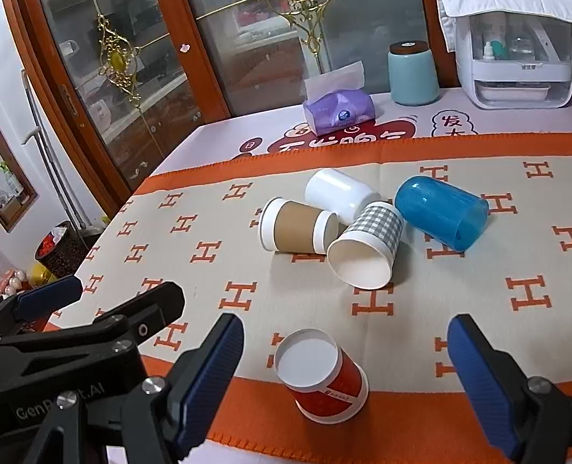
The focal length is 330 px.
Question: What's the depth to the spot at <99, 228>? A rough figure will do. Answer in a sentence.
Answer: The camera is 1.49 m from the spot at <99, 228>.

Question: Determine whether the spot at <527, 184> or the spot at <441, 77> is closer to the camera. Tell me briefly.
Answer: The spot at <527, 184>, by the look of it.

Question: Given the spot at <495, 202> and the spot at <510, 381>, return the one closer to the camera. Tell me briefly.
Answer: The spot at <510, 381>.

Question: Which object, the spot at <443, 298> or the spot at <415, 39>, has more distance to the camera? Answer in a sentence.
Answer: My answer is the spot at <415, 39>.

Question: Compute the norm of the vector from the spot at <441, 77> to the spot at <510, 381>. A rough figure will do. Tell me briefly.
Answer: approx 0.83 m

